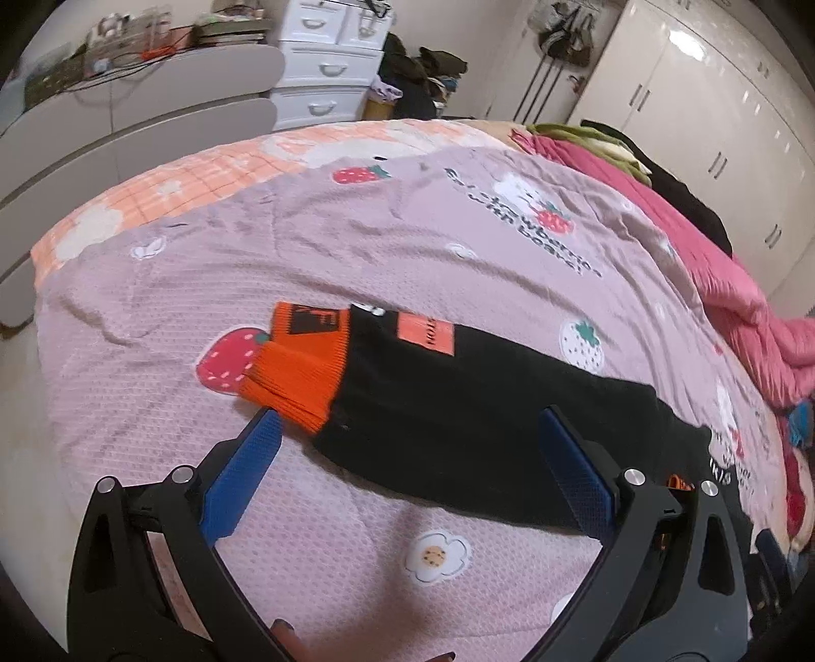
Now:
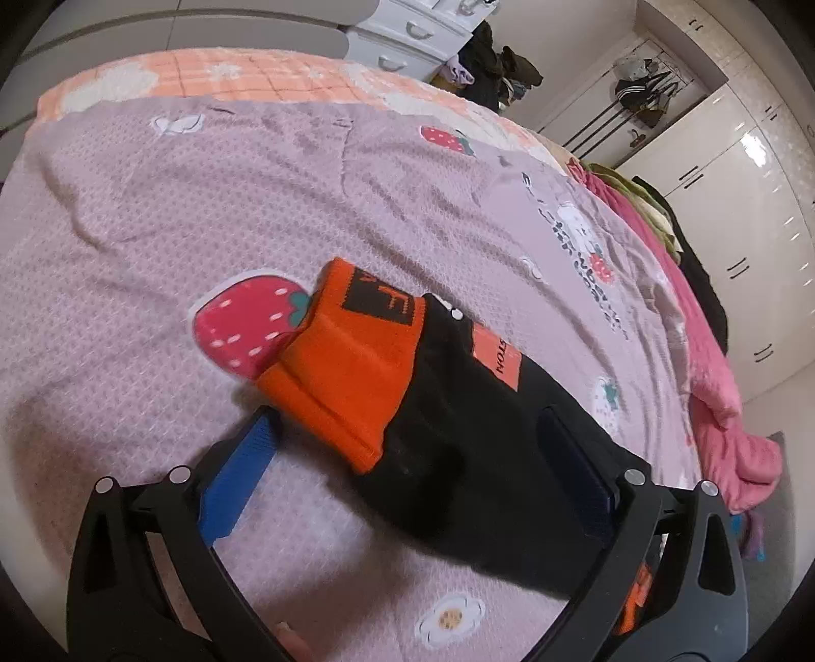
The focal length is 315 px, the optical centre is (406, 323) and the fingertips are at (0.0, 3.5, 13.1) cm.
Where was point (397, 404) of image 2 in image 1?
[334, 385]
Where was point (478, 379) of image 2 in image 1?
[406, 354]
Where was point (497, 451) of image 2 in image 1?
[438, 406]
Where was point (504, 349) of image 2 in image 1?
[434, 325]
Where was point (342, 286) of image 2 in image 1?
[285, 320]
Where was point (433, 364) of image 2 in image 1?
[362, 352]
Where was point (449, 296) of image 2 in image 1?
[373, 300]
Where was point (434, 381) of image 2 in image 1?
[365, 363]
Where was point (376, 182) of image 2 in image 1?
[301, 236]
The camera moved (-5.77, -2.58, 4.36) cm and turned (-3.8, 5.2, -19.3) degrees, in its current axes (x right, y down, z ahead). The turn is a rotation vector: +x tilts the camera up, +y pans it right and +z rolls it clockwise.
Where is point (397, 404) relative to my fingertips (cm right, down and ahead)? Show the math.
Same point in image 1: (334, 385)
Lens distortion: small
With the camera's turn undone = (334, 385) rotated by (3.8, -5.2, 19.3) degrees = (291, 333)
Shift in x = 291 - 397 = -106 px
Pixels from centre = 291 - 406 = -115 px
Depth = (focal length * move right - pixels from centre * move ahead) / shift = (315 * (-5.77) - (-115) * 4.36) / (-106) = (-1817.55 - (-501.4)) / (-106) = -1316.15 / (-106) = 12.4 cm
Right of the camera = (x - centre x) * depth / focal length = (397 - 406) * 12.4 / 315 = -0.4 cm
Down from the camera = (y - centre y) * depth / focal length = (404 - 323) * 12.4 / 315 = 3.2 cm
From the fingertips = (right, down, depth) - fingertips = (-0.4, 3.2, 12.4) - (0.0, 3.5, 13.1) = (-0.4, -0.3, -0.7) cm
Is that point where the fingertips would close? yes
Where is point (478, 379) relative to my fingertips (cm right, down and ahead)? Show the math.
Same point in image 1: (406, 354)
Lens distortion: small
With the camera's turn undone = (406, 354) rotated by (3.8, -5.2, 19.3) degrees = (371, 327)
Shift in x = 371 - 478 = -107 px
Pixels from centre = 371 - 406 = -35 px
Depth = (focal length * move right - pixels from centre * move ahead) / shift = (315 * (-5.77) - (-35) * 4.36) / (-107) = (-1817.55 - (-152.6)) / (-107) = -1664.95 / (-107) = 15.6 cm
Right of the camera = (x - centre x) * depth / focal length = (478 - 406) * 15.6 / 315 = 3.6 cm
Down from the camera = (y - centre y) * depth / focal length = (379 - 323) * 15.6 / 315 = 2.8 cm
From the fingertips = (right, down, depth) - fingertips = (3.6, 2.8, 15.6) - (0.0, 3.5, 13.1) = (3.6, -0.7, 2.5) cm
Is that point where the fingertips would close? no
